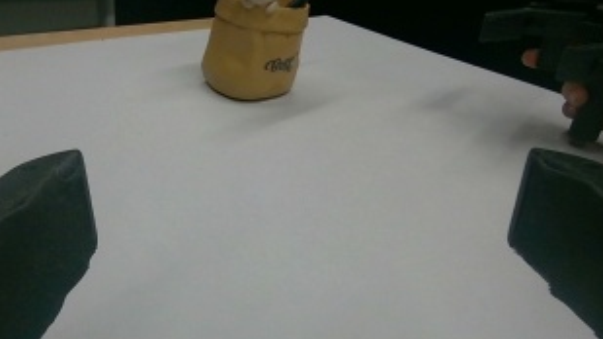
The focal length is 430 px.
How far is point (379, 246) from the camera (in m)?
0.232
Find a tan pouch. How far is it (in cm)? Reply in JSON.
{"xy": [254, 41], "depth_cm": 33.0}
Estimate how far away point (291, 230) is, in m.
0.229
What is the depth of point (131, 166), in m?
0.255
